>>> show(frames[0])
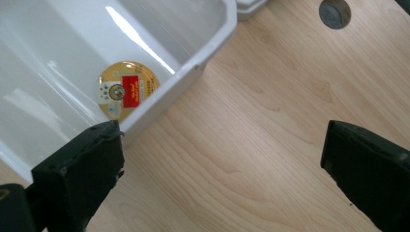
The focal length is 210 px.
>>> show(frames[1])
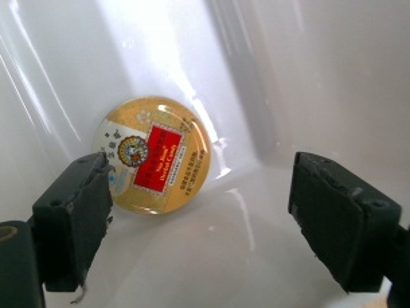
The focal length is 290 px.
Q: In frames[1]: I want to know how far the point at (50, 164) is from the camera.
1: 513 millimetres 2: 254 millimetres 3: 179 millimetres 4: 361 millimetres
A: 3
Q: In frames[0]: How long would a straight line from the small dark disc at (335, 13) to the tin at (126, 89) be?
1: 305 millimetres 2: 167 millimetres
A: 1
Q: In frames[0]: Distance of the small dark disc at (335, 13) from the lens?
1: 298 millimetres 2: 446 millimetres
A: 1
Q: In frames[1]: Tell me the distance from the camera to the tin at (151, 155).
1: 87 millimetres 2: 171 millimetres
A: 2
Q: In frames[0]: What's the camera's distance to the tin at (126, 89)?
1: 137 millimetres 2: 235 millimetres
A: 2
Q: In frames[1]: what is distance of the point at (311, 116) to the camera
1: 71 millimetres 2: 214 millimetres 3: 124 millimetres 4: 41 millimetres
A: 2
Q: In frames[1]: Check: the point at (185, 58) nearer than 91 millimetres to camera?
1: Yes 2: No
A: 2
